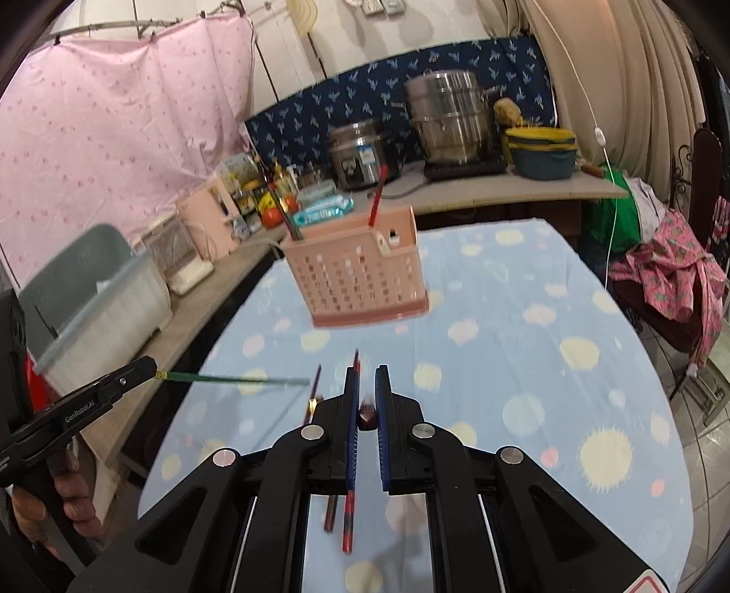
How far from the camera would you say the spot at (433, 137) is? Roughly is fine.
800 mm.
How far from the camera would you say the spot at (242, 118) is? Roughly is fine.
1166 mm.
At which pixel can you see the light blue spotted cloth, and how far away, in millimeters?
(526, 347), 301 mm
